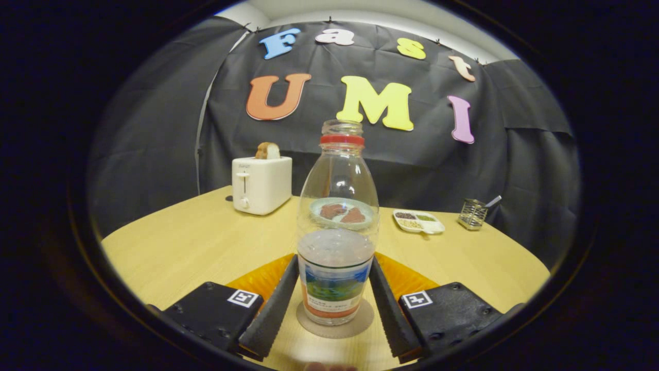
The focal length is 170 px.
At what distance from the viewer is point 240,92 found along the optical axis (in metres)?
0.589

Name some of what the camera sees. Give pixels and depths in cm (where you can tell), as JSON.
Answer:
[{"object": "white toaster", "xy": [261, 185], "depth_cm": 38.4}, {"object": "divided tray", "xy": [418, 221], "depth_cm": 45.8}, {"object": "round grey coaster", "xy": [335, 331]}, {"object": "red neck ring", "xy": [343, 140]}]

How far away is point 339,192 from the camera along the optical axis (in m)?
0.099

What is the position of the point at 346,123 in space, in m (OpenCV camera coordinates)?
(0.008, -0.053, 0.105)

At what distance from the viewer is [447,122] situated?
60.2cm

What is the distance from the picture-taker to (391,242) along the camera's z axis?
0.350 m

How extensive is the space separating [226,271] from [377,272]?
0.233 m

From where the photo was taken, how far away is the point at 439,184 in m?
0.668

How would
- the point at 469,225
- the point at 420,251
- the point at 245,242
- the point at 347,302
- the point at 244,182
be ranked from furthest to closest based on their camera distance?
the point at 469,225 > the point at 244,182 > the point at 420,251 > the point at 245,242 > the point at 347,302

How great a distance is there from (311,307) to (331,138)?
6.19 inches

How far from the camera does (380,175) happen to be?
0.656m

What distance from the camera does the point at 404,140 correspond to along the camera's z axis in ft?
2.071

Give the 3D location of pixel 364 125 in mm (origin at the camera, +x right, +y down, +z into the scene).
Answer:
(121, -308, 625)

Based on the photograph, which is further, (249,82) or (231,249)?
(249,82)

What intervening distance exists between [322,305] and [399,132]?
71.0 cm

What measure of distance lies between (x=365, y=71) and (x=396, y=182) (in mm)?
620

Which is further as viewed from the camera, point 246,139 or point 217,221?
point 246,139

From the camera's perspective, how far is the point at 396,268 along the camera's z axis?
0.112 metres
